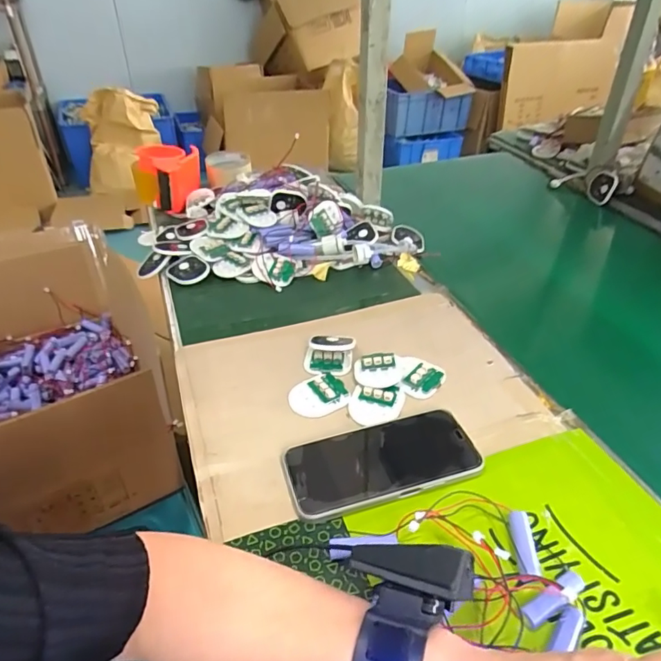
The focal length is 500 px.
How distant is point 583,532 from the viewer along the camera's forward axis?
0.379m

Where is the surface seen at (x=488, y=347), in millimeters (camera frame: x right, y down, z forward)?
(177, 20, 560)

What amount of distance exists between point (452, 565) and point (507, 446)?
7.64 inches

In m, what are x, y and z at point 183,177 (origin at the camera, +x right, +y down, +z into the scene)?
(-0.258, -0.267, 0.890)

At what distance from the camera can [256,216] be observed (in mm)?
750

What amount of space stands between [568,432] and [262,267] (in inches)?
16.90

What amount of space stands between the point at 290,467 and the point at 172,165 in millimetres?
655

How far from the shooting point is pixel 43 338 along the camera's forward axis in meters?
0.855

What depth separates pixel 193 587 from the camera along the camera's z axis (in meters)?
0.291

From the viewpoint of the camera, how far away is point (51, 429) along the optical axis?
562 mm

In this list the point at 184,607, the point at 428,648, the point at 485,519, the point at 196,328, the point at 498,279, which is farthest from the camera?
the point at 498,279

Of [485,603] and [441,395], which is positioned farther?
[441,395]

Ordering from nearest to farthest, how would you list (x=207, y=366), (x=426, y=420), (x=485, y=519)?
(x=485, y=519), (x=426, y=420), (x=207, y=366)

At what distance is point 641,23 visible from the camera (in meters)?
0.792

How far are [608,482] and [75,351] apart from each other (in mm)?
783

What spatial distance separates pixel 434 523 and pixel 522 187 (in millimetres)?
987

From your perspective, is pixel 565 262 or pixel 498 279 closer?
pixel 565 262

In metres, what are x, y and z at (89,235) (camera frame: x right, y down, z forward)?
(-0.458, -0.180, 0.957)

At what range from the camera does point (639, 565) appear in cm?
35.5

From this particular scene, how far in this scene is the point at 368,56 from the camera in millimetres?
686

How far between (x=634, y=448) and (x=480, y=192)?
0.623 meters

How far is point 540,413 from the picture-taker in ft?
1.551

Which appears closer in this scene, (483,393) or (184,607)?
(184,607)
